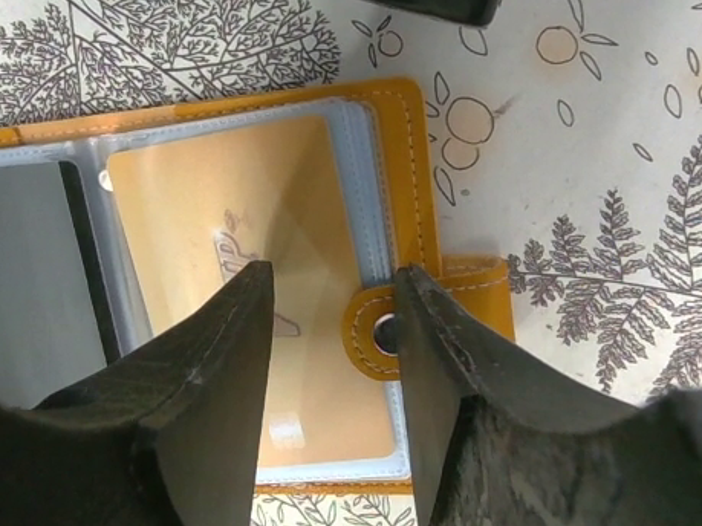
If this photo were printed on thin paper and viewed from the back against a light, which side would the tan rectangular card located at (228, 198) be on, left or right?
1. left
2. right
2.
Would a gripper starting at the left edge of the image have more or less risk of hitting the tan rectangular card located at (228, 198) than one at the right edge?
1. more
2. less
1.
